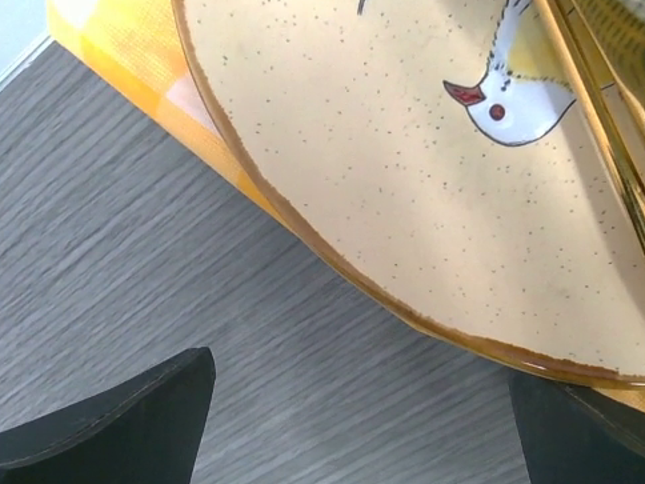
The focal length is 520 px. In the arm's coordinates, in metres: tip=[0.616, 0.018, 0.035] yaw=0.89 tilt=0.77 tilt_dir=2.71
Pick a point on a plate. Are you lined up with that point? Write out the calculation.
Plate: pixel (408, 159)
Where the gripper would land, going straight down: (367, 359)
Error right in the image ≈ 0.018 m
Error up in the image ≈ 0.054 m
Image right, in the arm's axes = (cos(yaw), sin(yaw)) = (cos(0.89), sin(0.89)) = (0.629, 0.777)
Image up, in the arm's axes = (-sin(yaw), cos(yaw)) = (-0.777, 0.629)
Move = error right · image right + error up · image up = 0.018 · (0.629, 0.777) + 0.054 · (-0.777, 0.629) = (-0.031, 0.048) m
Goal = tip + move = (0.616, 0.018) + (-0.031, 0.048) = (0.585, 0.066) m
Distance to move = √((-0.031)² + 0.048²) = 0.057 m
Lined up (within 0.02 m)? 0.057 ≥ 0.02, so no
